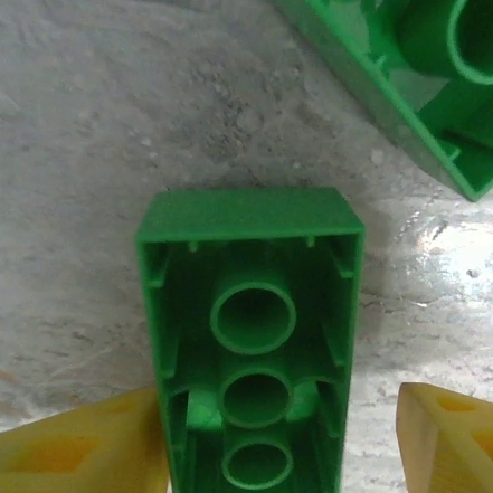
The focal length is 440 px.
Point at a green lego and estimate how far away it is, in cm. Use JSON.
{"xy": [250, 333], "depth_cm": 7.2}
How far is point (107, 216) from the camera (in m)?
0.080
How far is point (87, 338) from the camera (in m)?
0.090
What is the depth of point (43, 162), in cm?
7.5
